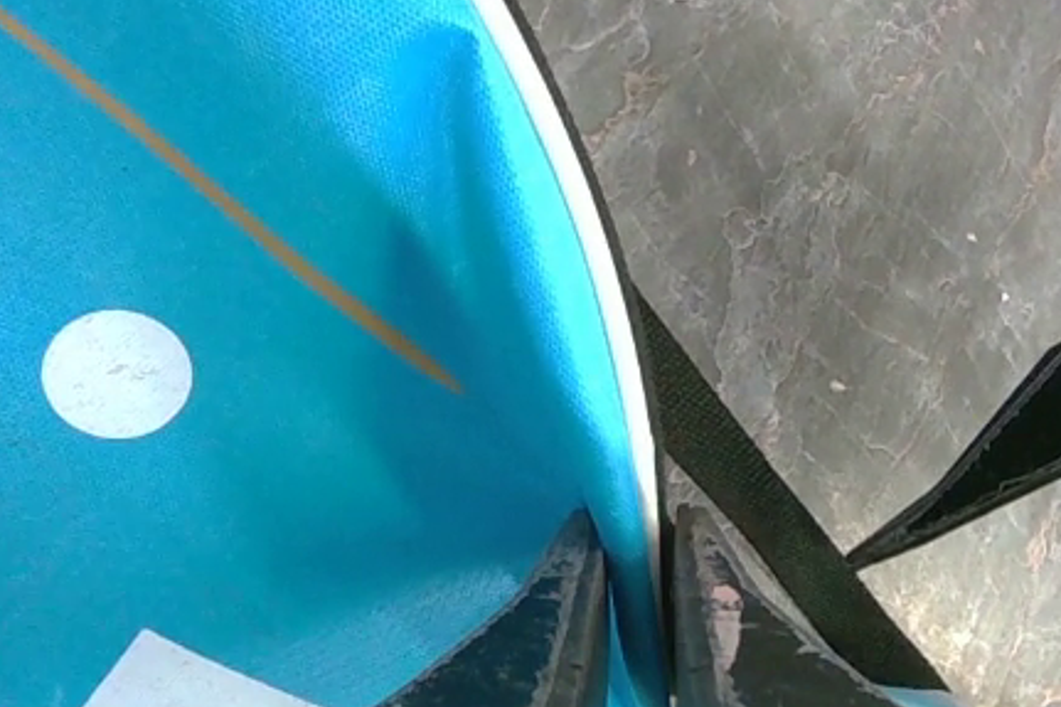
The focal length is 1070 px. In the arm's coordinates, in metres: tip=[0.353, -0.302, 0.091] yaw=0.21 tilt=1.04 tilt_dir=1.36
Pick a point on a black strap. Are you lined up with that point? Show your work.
Black strap: at (712, 449)
Going straight down, the gripper lands at: (414, 498)
Offset right in the picture: about 0.077 m
Offset up in the picture: about 0.008 m
Picture right, in the arm's axes = (cos(yaw), sin(yaw)) = (cos(0.21), sin(0.21)) = (0.978, 0.208)
Picture up, in the arm's axes = (-sin(yaw), cos(yaw)) = (-0.208, 0.978)
Move = offset right * picture right + offset up * picture up = 0.077 * (0.978, 0.208) + 0.008 * (-0.208, 0.978) = (0.074, 0.024) m
Target = tip + move = (0.353, -0.302) + (0.074, 0.024) = (0.427, -0.278) m
Length of the move = sqrt(0.074^2 + 0.024^2) = 0.078 m
Lined up (within 0.02 m)? 0.078 >= 0.02, so no
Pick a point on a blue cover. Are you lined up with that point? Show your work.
Blue cover: at (119, 395)
Going straight down, the gripper lands at: (414, 498)
Offset right in the picture: about -0.059 m
Offset up in the picture: about 0.020 m
Picture right, in the arm's axes = (cos(yaw), sin(yaw)) = (cos(0.21), sin(0.21)) = (0.978, 0.208)
Picture up, in the arm's axes = (-sin(yaw), cos(yaw)) = (-0.208, 0.978)
Move = offset right * picture right + offset up * picture up = -0.059 * (0.978, 0.208) + 0.020 * (-0.208, 0.978) = (-0.062, 0.007) m
Target = tip + move = (0.353, -0.302) + (-0.062, 0.007) = (0.291, -0.295) m
Length of the move = sqrt((-0.062)^2 + 0.007^2) = 0.062 m
Lined up (within 0.02 m)? 0.062 >= 0.02, so no
